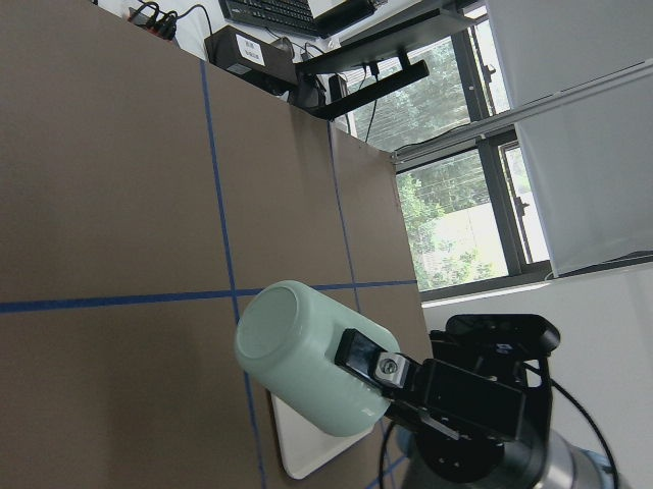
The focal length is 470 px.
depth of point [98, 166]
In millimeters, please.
584 mm
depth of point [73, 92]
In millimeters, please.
578 mm
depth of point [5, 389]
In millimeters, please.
446 mm
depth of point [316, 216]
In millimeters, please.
1005 mm
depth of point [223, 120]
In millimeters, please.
814 mm
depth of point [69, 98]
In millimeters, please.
571 mm
